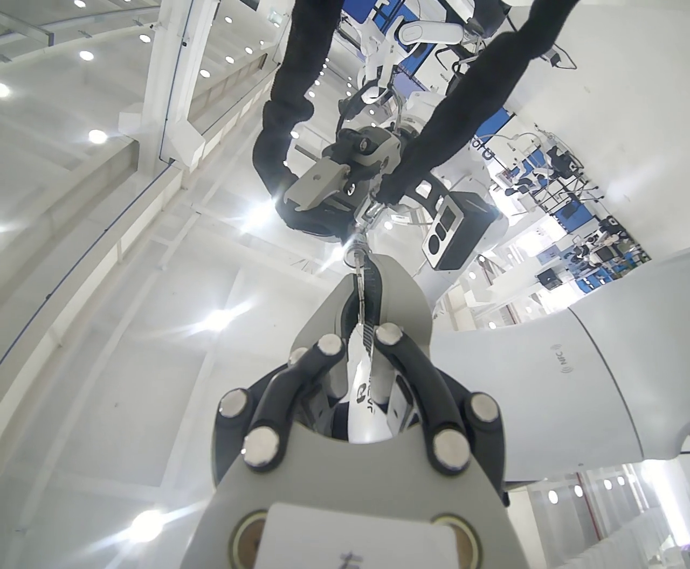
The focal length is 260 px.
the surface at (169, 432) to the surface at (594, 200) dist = 5.18 m
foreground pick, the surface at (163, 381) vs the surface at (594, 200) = the surface at (163, 381)
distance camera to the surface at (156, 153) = 3.30 m
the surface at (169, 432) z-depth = 2.30 m
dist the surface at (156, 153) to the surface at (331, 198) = 4.39 m
